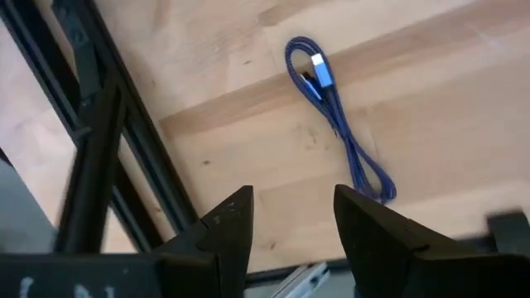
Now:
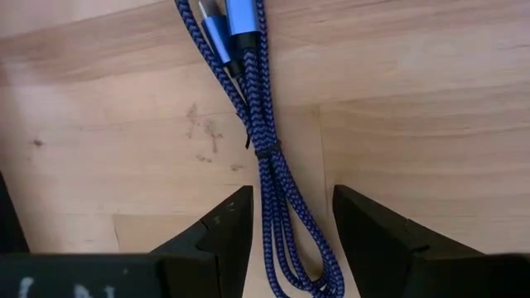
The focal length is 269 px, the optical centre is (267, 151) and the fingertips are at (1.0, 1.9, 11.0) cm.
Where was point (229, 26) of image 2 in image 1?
[319, 84]
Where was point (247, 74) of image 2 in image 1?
[330, 101]
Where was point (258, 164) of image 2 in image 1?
[342, 142]
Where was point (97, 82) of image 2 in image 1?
[242, 121]
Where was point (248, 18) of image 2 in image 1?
[327, 78]
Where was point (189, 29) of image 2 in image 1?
[298, 87]
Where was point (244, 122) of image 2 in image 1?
[331, 124]
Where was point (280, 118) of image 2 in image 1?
[347, 118]
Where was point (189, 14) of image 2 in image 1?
[297, 80]
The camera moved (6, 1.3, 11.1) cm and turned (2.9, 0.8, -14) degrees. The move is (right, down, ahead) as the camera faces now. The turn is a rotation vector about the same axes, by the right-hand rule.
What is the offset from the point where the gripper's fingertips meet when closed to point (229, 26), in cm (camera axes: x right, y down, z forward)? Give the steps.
Same point in image 1: (319, 84)
Lens distortion: small
With the camera's turn undone = (319, 84) rotated by (-2.9, -0.8, 14) degrees = (327, 112)
Parallax in x = 327 - 229 = 98 px
Pixels from centre = 327 - 267 = 60 px
Depth = (focal length * move right - pixels from centre * move ahead) / parallax = (269 * 6 - 60 * 11.1) / 98 = (1614 - 666) / 98 = 948 / 98 = 9.7 cm
Right of the camera = (x - centre x) * depth / focal length = (229 - 267) * 9.7 / 269 = -1.4 cm
Down from the camera = (y - centre y) * depth / focal length = (26 - 151) * 9.7 / 269 = -4.5 cm
Offset = (right, down, depth) - fingertips = (-1.4, -4.5, 9.7) - (1.0, 1.9, 11.0) = (-2.4, -6.4, -1.3) cm
Would the fingertips close on that exact spot? no
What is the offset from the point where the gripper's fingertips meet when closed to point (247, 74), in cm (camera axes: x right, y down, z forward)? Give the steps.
Same point in image 1: (330, 101)
Lens distortion: small
With the camera's turn undone = (330, 101) rotated by (-2.9, -0.8, 14) degrees = (334, 131)
Parallax in x = 334 - 247 = 87 px
Pixels from centre = 334 - 267 = 67 px
Depth = (focal length * move right - pixels from centre * move ahead) / parallax = (269 * 6 - 67 * 11.1) / 87 = (1614 - 743.7) / 87 = 870.3 / 87 = 10.0 cm
Right of the camera = (x - centre x) * depth / focal length = (247 - 267) * 10.0 / 269 = -0.7 cm
Down from the camera = (y - centre y) * depth / focal length = (74 - 151) * 10.0 / 269 = -2.9 cm
Offset = (right, down, depth) - fingertips = (-0.7, -2.9, 10.0) - (1.0, 1.9, 11.0) = (-1.7, -4.8, -1.0) cm
Would the fingertips close on that exact spot? no
